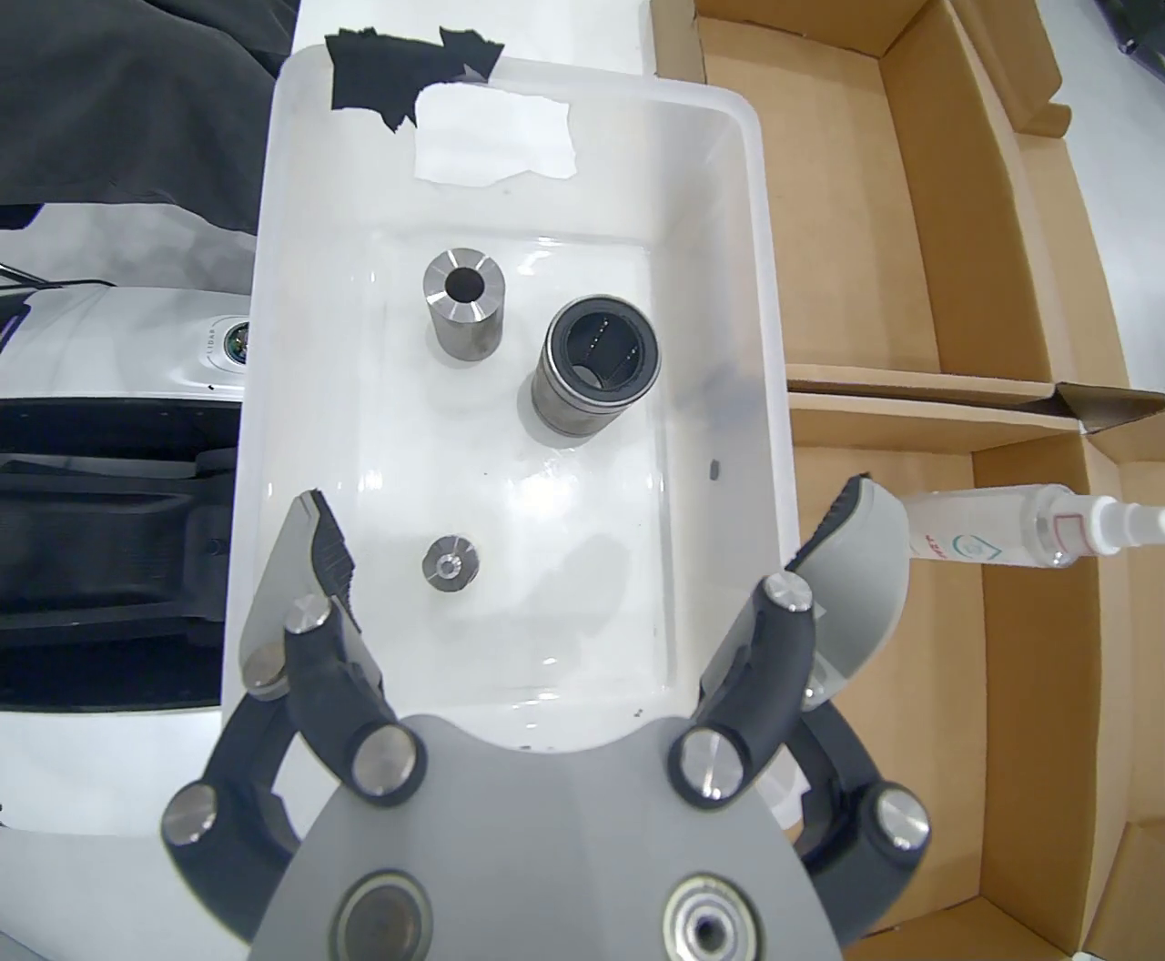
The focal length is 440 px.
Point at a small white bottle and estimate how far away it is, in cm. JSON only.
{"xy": [1003, 535], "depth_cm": 19.5}
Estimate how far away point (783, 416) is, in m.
0.167
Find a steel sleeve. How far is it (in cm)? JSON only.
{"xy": [464, 305], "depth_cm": 20.2}
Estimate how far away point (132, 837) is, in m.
0.369
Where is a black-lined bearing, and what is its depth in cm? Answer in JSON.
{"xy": [589, 362], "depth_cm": 23.7}
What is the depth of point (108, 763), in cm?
36.7
